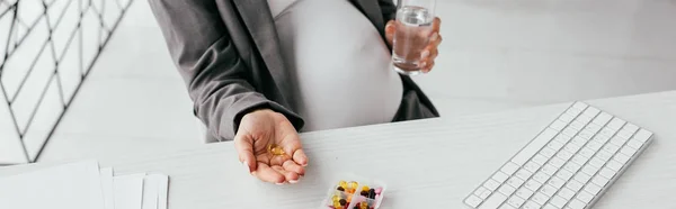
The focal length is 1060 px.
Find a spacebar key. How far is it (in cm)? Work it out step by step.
Position in the image: (534, 146)
Endpoints: (514, 162), (553, 129)
Apparent size = √((553 − 514)² + (162 − 129)²) = 51 px
Physical size ≈ 7.6 cm
Distance = focal length × physical size / apparent size = 1060 × 7.6 / 51 = 158.0 cm
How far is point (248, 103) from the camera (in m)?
1.609
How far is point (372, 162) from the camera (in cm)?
154.6
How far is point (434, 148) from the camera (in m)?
1.581
